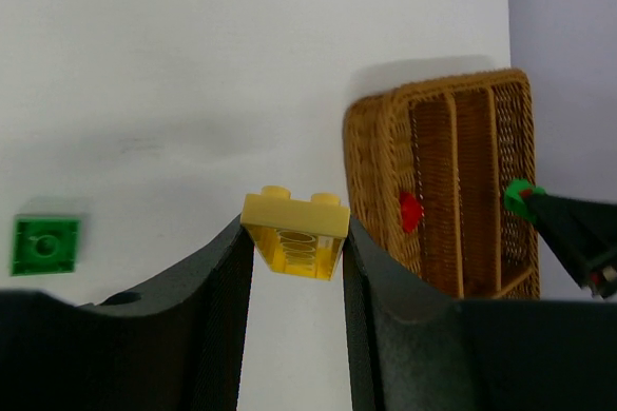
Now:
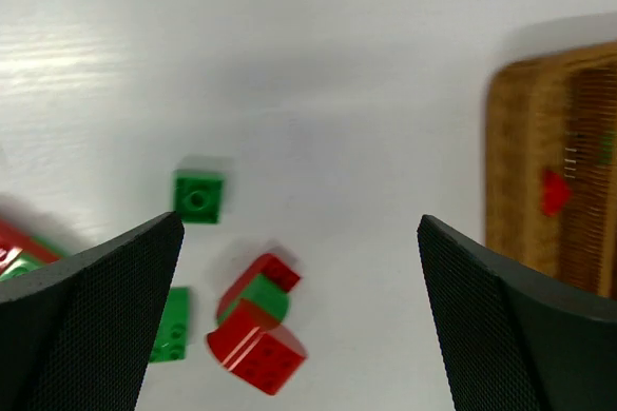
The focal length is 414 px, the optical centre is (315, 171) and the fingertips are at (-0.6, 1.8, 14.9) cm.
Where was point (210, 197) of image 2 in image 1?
[62, 242]
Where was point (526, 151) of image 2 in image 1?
[383, 173]
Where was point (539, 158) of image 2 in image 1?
[394, 179]
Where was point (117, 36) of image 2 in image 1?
out of view
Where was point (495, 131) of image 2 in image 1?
[355, 157]
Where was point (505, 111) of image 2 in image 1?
[361, 138]
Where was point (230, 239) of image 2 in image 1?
[91, 290]
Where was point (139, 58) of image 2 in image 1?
out of view
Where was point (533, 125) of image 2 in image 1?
[386, 149]
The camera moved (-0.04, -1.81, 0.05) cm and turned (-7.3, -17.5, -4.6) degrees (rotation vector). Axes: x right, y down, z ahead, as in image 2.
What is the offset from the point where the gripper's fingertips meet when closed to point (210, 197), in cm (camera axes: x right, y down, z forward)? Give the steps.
Match in image 1: (62, 242)
Lens distortion: small
Without the rotation = (62, 242) rotated by (7.3, 17.5, 4.6) degrees = (212, 170)
Shift in y = 170 - 197 = -27 px
Pixels from centre = 170 - 171 = -1 px
Depth = (focal length * move down - pixels from centre * move ahead) / shift = (414 * (-1.81) - (-1) * 0.05) / (-27) = (-749.34 - (-0.05)) / (-27) = -749.29 / (-27) = 27.8 cm
Right of the camera = (x - centre x) * depth / focal length = (210 - 315) * 27.8 / 414 = -7.1 cm
Down from the camera = (y - centre y) * depth / focal length = (197 - 171) * 27.8 / 414 = 1.7 cm
From the fingertips = (right, down, depth) - fingertips = (-7.1, 1.7, 27.8) - (-0.6, 1.8, 14.9) = (-6.5, -0.1, 12.9) cm
Would the fingertips close on that exact spot? no
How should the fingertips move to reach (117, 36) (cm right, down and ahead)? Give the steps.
Match in image 1: out of view, so can't triangulate
Depth by eye ~ 25.1 cm
Right of the camera = (x - centre x) * depth / focal length = (117 - 315) * 25.1 / 414 = -12.0 cm
Down from the camera = (y - centre y) * depth / focal length = (36 - 171) * 25.1 / 414 = -8.2 cm
From the fingertips = (right, down, depth) - fingertips = (-12.0, -8.2, 25.1) - (-0.6, 1.8, 14.9) = (-11.4, -10.0, 10.2) cm
Would the fingertips close on that exact spot? no
